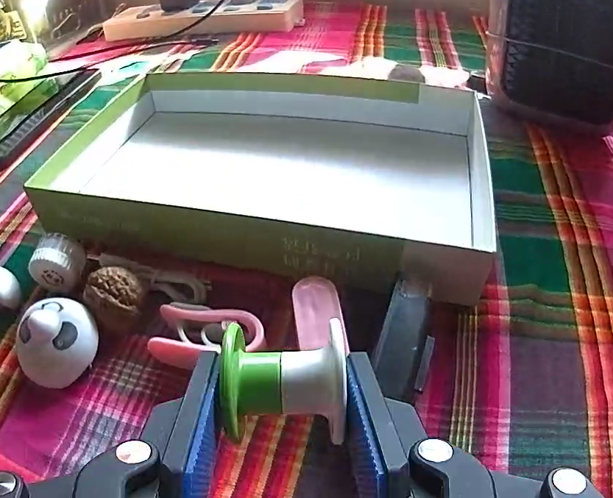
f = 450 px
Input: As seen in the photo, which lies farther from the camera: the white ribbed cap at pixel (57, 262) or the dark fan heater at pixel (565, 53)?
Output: dark fan heater
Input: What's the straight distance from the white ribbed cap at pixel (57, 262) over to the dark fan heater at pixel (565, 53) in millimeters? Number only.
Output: 332
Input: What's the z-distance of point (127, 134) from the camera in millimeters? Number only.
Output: 303
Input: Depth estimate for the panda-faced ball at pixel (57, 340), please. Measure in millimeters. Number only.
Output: 165
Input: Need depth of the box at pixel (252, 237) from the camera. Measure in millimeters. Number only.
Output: 194
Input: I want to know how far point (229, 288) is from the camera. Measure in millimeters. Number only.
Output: 206
